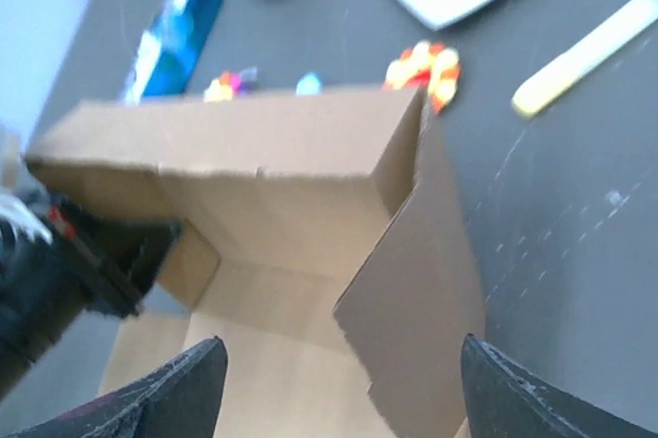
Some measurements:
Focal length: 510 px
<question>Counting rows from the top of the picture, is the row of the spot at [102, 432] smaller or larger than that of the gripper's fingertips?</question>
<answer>Larger</answer>
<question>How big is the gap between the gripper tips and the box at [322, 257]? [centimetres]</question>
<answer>Approx. 21.5 cm</answer>
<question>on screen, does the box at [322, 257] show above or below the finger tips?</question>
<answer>Above</answer>
